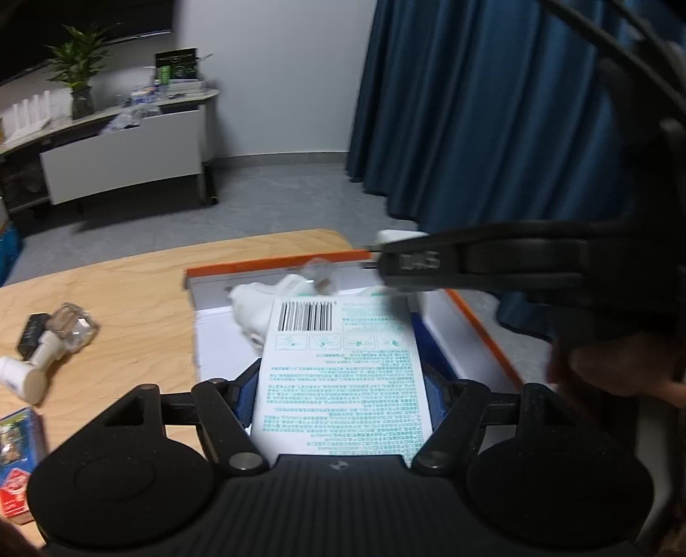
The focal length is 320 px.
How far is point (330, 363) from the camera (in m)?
0.115
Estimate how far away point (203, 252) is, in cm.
34.4
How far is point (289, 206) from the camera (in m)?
1.319
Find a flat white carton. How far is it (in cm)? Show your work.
Location: (339, 369)
Edge pixels: (259, 376), (422, 373)
Size in the image = √((422 − 259)² + (376 − 373)²) = 163 px
Actual size ≈ 6.0 cm
Distance from the camera = focal length × actual size ÷ size in the image = 320 × 6.0 ÷ 163 = 11.8 cm
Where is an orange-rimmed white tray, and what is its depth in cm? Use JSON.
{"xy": [275, 264], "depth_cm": 27.2}
